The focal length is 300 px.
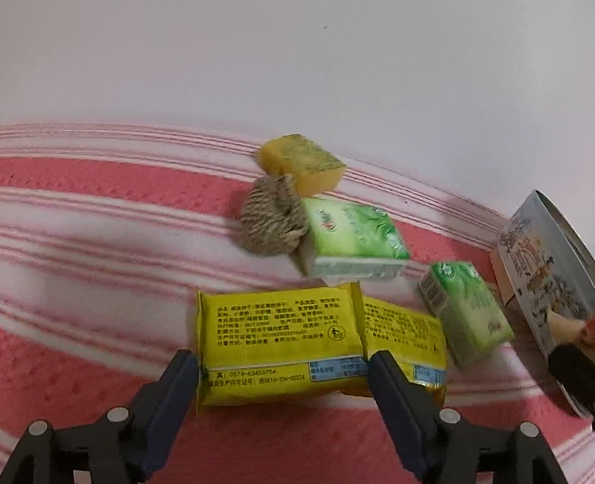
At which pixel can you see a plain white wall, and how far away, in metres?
(279, 48), 0.228 metres

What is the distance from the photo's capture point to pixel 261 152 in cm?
24.5

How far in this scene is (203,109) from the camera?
0.26 metres

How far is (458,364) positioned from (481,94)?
265 mm

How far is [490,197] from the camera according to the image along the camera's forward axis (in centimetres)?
33.4

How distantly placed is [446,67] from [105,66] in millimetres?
336

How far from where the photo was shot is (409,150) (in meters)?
0.30

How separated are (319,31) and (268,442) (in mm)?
295

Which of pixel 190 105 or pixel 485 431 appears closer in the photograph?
pixel 485 431

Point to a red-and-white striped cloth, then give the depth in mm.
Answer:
(36, 311), 102 mm

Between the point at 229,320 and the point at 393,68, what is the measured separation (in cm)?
26.0

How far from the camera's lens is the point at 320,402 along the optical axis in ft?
0.39

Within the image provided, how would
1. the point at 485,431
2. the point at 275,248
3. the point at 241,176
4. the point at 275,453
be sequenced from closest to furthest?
1. the point at 485,431
2. the point at 275,453
3. the point at 275,248
4. the point at 241,176

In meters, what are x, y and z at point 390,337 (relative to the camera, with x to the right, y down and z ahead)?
(0.043, 0.043, 0.126)

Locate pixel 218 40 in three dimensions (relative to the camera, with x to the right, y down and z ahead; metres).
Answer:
(-0.066, -0.186, 0.219)

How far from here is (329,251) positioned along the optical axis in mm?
161

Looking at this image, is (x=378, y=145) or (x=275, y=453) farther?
(x=378, y=145)

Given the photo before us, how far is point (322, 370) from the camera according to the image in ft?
0.35

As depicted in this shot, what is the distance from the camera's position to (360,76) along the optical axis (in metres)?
0.25
